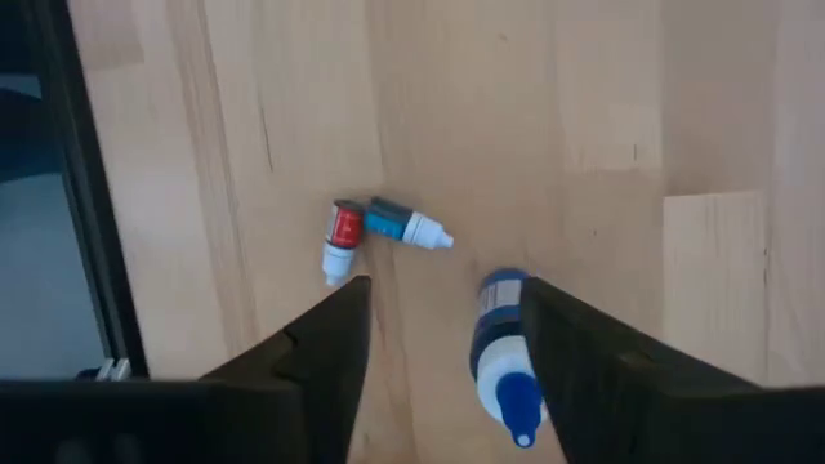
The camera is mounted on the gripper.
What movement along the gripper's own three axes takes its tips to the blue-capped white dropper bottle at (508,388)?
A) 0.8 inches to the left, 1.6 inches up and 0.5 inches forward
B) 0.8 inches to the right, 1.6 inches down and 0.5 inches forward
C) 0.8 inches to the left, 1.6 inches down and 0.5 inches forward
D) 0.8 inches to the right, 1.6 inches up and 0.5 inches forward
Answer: B
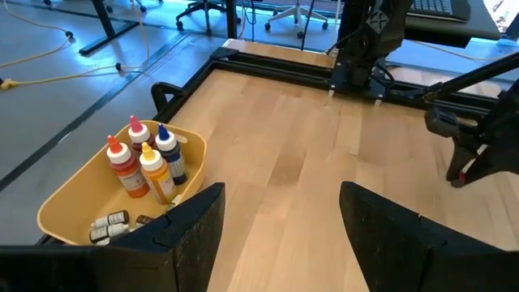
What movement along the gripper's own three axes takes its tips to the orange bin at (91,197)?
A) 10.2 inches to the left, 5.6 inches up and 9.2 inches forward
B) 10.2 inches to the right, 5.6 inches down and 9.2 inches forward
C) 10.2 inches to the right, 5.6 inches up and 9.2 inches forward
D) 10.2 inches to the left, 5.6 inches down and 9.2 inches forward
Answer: D
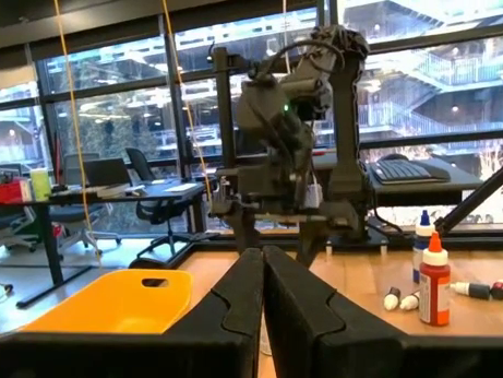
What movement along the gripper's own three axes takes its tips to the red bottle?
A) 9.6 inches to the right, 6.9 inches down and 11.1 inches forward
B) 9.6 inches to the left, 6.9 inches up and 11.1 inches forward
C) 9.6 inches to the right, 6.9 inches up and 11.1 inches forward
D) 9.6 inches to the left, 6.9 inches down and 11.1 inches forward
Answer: A
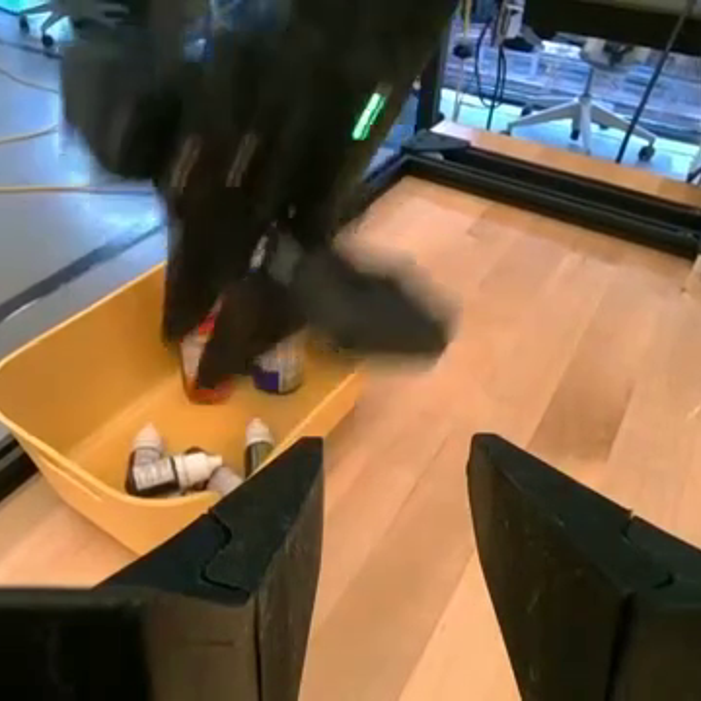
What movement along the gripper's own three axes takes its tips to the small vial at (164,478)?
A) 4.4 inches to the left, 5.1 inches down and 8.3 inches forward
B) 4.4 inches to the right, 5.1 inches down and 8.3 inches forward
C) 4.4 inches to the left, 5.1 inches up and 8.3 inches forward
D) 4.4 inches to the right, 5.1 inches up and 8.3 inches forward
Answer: A
